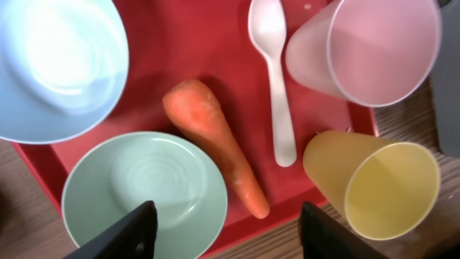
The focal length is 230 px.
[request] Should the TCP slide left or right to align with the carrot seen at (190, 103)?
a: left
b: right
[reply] a
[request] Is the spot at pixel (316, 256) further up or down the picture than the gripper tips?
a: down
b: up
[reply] a
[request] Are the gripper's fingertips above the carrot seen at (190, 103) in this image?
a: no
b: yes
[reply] a
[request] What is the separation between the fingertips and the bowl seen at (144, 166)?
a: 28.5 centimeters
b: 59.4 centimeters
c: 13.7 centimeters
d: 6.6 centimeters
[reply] c
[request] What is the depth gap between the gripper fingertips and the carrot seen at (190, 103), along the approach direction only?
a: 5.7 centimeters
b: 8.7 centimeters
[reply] b
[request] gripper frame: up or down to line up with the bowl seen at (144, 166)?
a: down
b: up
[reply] a
